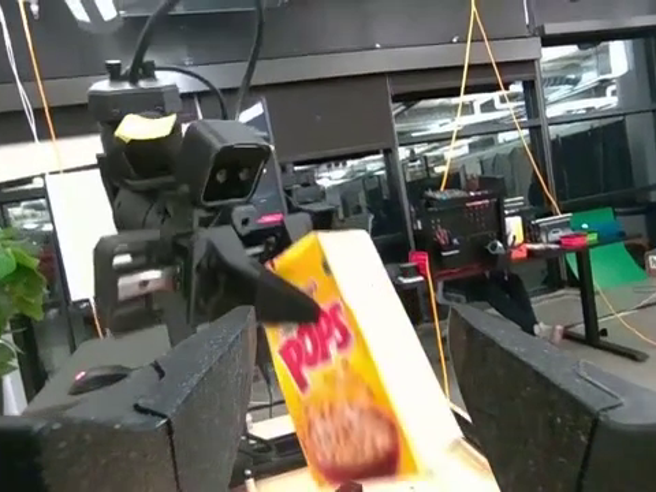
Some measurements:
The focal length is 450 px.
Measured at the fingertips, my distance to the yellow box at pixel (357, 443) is 13.3 cm.
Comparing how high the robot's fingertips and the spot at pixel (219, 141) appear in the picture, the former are lower.
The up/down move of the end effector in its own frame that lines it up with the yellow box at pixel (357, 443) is 11.1 cm down.
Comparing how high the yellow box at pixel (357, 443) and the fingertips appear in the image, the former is lower.
